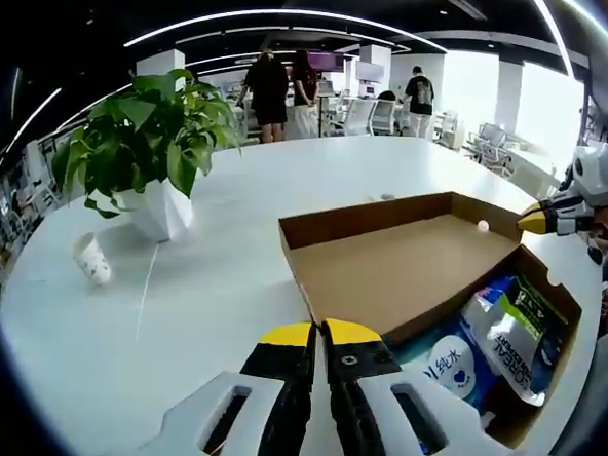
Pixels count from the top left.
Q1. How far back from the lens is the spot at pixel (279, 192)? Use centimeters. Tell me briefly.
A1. 49.5 centimeters from the camera.

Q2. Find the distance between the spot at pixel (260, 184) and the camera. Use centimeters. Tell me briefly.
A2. 53.3 centimeters.

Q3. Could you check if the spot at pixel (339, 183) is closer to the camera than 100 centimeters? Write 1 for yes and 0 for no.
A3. 1

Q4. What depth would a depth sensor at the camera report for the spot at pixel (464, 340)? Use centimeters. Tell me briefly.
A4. Approximately 16.1 centimeters.

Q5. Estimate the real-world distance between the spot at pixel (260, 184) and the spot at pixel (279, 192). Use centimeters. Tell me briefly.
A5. Straight line: 7.2 centimeters.

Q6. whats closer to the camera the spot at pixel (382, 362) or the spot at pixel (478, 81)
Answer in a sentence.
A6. The spot at pixel (382, 362) is nearer the lens.

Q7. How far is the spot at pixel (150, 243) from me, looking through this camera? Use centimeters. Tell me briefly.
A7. Roughly 35.5 centimeters from the viewpoint.

